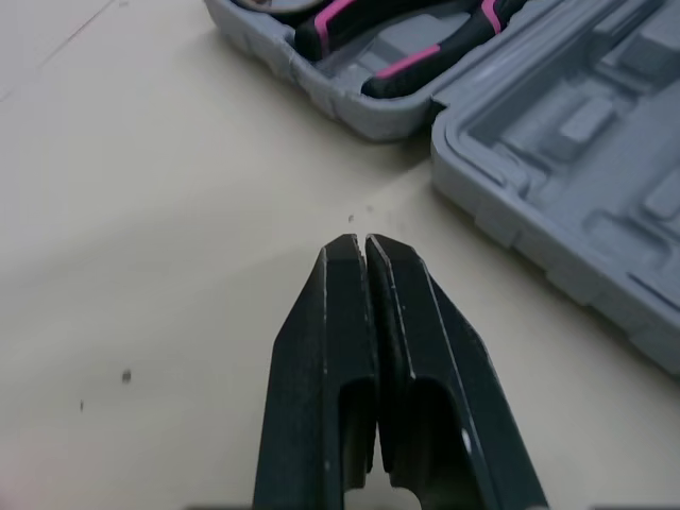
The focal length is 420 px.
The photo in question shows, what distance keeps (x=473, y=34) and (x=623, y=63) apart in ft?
0.179

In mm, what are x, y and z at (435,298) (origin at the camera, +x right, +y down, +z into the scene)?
(15, 7, 67)

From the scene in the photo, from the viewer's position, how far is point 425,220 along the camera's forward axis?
129 millimetres

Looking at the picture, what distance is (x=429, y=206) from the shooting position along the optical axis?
131 millimetres

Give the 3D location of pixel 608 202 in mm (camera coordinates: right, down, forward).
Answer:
(78, -15, 120)

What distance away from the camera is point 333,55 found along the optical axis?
0.486 feet

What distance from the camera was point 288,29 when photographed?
14.2 centimetres

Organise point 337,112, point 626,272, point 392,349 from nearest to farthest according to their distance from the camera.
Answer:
1. point 392,349
2. point 626,272
3. point 337,112

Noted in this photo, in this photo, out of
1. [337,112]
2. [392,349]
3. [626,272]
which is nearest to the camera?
[392,349]

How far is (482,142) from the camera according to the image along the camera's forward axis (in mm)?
126

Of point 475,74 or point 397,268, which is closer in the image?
point 397,268

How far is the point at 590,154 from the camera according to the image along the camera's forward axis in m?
0.129

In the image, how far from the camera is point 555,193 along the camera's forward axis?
0.402ft

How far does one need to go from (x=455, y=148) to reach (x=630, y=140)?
0.066m

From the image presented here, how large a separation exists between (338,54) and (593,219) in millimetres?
100

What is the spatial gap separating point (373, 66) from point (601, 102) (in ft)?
0.251

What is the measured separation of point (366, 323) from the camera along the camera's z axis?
6.0 centimetres

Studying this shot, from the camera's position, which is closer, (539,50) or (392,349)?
(392,349)

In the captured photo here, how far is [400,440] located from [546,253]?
0.069 m

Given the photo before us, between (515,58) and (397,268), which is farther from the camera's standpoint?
(515,58)

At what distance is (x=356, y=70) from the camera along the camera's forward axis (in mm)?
147

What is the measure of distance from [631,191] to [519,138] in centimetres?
3.6

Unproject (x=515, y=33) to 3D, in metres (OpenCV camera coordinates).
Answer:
(0.057, -0.072, 0.134)
